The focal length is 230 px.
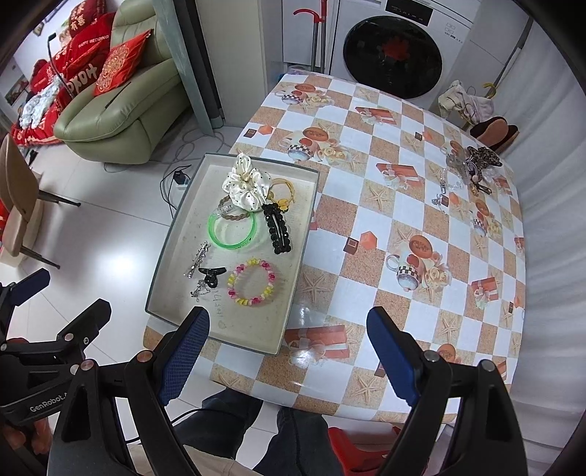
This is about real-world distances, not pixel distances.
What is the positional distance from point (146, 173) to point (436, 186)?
51.67 inches

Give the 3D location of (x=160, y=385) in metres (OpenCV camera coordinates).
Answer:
(-0.046, 0.049, 0.061)

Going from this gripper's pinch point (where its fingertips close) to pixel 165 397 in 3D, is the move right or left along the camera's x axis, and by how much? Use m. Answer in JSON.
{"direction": "left", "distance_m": 0.046}

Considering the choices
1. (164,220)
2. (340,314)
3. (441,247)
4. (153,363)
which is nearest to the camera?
(153,363)

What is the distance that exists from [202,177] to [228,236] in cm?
13.1

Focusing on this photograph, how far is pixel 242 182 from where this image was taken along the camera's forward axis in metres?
0.331

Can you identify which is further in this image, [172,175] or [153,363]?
[172,175]

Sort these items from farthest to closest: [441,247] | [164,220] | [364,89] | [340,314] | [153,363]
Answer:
[164,220], [364,89], [441,247], [340,314], [153,363]

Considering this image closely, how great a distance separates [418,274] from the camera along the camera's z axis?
1.104 ft

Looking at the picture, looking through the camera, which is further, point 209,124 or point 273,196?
point 209,124

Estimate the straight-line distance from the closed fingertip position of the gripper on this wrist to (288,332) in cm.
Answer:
20.3

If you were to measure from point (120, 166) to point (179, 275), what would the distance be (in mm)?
1280

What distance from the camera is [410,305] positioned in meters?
0.322

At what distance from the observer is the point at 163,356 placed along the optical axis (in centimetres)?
7.1

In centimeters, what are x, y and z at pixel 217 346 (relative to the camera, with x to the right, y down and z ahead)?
(-10.3, 14.1, 30.1)

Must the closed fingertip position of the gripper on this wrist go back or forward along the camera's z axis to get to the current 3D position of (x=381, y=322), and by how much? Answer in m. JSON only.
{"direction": "back", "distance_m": 0.034}

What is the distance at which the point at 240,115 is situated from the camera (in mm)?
1045

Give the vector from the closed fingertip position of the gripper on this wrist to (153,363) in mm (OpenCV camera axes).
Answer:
(-53, 7, -61)

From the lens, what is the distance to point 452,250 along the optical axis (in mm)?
349

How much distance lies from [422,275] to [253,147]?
0.389 metres

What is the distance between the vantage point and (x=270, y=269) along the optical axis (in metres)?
0.329

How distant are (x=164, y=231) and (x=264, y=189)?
80.6cm

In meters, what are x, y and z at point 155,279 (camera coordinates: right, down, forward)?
(-0.198, 0.043, 0.298)

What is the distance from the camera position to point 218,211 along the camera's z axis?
341 millimetres

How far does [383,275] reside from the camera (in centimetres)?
33.7

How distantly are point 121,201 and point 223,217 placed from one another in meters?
1.062
